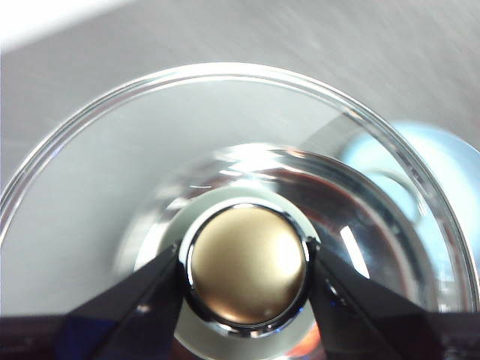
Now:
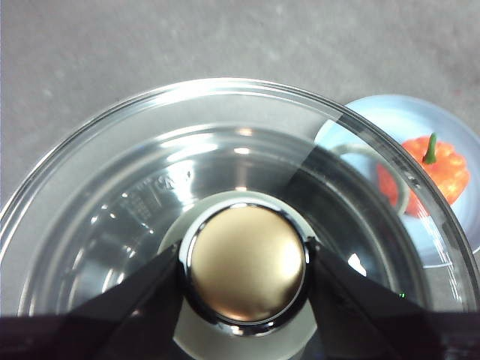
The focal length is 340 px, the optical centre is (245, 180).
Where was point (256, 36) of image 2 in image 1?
[292, 68]
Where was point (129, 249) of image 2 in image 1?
hidden
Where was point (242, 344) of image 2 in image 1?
moved
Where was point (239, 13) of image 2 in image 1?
[277, 47]
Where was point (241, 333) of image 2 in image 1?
moved
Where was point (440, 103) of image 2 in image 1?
[458, 132]
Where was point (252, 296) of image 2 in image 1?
moved
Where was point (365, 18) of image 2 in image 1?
[391, 53]
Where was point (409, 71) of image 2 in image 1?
[430, 102]
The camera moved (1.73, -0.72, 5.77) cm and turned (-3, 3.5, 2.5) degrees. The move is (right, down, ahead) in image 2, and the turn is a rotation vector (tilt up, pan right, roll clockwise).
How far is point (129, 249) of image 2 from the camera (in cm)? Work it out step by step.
Match in image 1: hidden, so can't triangulate
Depth by eye ≈ 18.5 cm
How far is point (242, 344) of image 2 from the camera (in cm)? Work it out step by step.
Match in image 1: it moved, so can't triangulate
Depth by eye ≈ 11.4 cm
